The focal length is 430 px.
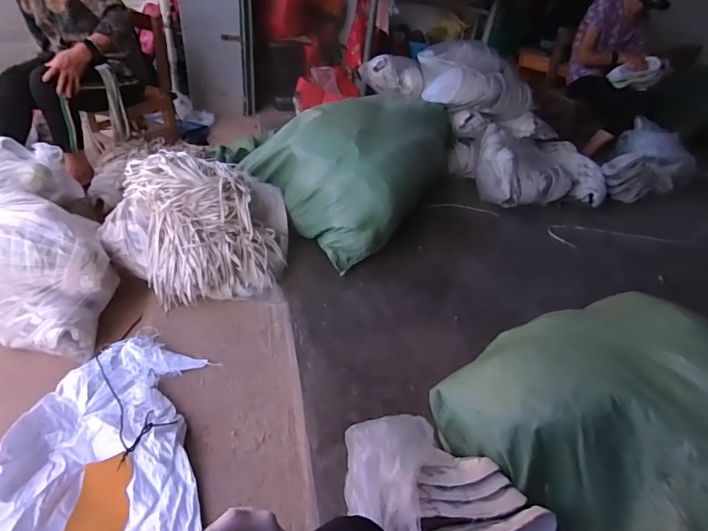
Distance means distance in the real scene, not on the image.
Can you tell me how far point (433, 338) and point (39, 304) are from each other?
1082mm

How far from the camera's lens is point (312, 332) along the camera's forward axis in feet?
4.12

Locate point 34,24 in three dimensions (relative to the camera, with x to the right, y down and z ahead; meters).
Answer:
(-1.297, -0.977, 1.736)

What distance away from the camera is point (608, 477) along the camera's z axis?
0.80 metres

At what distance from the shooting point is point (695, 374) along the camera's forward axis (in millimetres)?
817

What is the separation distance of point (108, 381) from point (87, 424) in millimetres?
148

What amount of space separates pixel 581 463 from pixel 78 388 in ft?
3.68

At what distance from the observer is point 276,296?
4.455 ft

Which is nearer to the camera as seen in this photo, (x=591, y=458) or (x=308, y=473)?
(x=591, y=458)

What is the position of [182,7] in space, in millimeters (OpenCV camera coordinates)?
(-894, -1342, 2224)

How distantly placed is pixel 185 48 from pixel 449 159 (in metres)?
1.57

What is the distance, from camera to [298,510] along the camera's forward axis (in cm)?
88.8

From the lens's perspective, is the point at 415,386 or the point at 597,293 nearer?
the point at 415,386

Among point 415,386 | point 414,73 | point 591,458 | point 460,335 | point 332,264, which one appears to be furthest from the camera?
point 414,73

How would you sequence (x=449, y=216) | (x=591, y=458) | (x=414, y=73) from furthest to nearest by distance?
(x=414, y=73) > (x=449, y=216) > (x=591, y=458)

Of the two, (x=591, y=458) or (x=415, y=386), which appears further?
(x=415, y=386)

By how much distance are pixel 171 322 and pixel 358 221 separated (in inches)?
25.90

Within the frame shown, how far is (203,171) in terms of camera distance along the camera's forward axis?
1.36m

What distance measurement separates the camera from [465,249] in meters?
1.70

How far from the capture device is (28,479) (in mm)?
849

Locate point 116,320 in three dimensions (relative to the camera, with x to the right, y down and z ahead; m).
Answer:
(-0.713, 0.166, 1.287)

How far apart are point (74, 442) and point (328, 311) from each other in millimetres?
709

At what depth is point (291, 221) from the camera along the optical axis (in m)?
1.53
